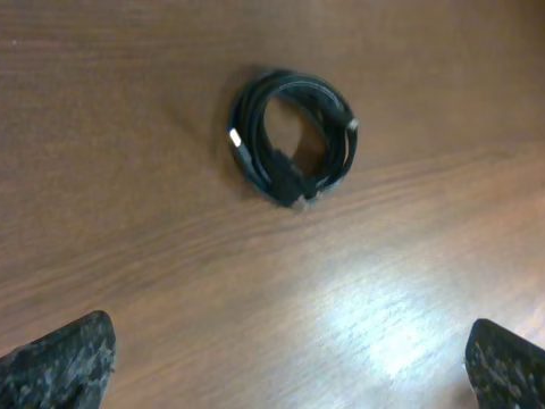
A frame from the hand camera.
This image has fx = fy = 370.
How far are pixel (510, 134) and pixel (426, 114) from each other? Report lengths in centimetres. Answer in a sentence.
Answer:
Pixel (510, 134) and pixel (426, 114) sit about 17.6 centimeters from each other.
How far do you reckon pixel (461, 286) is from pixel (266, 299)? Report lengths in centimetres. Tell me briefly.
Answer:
Straight-line distance, pixel (461, 286) to pixel (266, 299): 26.0 centimeters.
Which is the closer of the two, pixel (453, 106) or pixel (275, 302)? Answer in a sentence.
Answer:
In the comparison between pixel (453, 106) and pixel (275, 302), the closer to the camera is pixel (275, 302).
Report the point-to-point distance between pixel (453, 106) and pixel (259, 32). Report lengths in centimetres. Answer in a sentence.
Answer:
distance from pixel (453, 106) to pixel (259, 32) is roughly 27.5 centimeters
